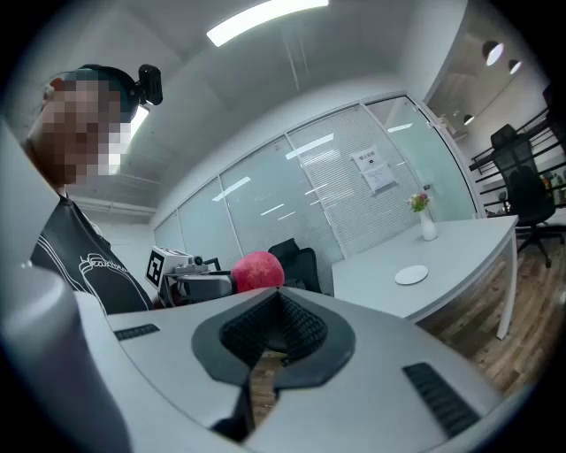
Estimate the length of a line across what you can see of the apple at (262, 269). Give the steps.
Real size ≈ 7.3 cm
Endpoints: (231, 275), (281, 266)
Size in pixels = √((281 − 231)² + (275 − 266)²) = 51 px
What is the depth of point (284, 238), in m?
1.485
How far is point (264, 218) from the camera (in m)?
1.567
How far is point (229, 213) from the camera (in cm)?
171.6
